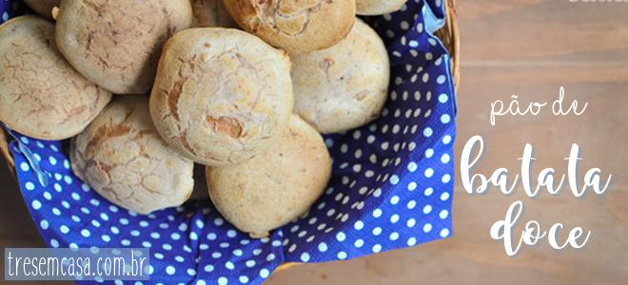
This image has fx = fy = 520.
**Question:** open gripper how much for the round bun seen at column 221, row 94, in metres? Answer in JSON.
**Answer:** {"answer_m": 0.065}

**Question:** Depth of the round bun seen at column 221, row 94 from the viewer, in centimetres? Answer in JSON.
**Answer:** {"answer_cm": 23.6}

